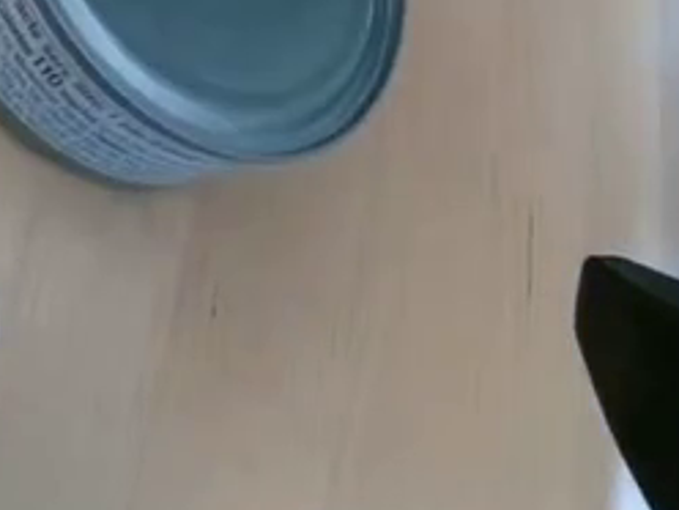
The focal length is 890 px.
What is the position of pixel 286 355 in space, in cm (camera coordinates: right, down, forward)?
(-1.1, 2.0, 18.1)

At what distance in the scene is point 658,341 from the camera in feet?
0.316

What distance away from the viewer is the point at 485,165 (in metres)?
0.241

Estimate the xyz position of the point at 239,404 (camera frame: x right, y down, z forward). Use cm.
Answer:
(-1.9, 2.8, 17.1)

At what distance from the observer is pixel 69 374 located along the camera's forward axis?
0.472 feet

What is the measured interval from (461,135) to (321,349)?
76 millimetres

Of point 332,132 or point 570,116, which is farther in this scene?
point 570,116

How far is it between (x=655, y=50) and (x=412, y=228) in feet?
0.528

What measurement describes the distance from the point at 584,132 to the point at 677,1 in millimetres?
103

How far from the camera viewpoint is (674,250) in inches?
12.47

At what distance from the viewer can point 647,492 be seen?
102 millimetres

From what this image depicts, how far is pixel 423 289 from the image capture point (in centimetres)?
21.6

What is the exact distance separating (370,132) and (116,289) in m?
0.079

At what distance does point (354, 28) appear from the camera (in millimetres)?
157

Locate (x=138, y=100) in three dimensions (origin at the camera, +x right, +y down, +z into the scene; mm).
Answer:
(-29, -22, 123)

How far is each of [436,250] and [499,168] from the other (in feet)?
0.125

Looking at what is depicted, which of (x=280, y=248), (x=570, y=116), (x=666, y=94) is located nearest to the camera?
(x=280, y=248)

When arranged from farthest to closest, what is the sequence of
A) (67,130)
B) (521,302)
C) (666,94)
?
(666,94), (521,302), (67,130)

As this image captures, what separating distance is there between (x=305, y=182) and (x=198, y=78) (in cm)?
6.2

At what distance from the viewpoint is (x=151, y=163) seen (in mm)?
138

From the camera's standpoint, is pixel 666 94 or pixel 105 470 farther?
pixel 666 94

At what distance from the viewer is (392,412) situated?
20.3 cm

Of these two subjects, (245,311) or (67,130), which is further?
(245,311)
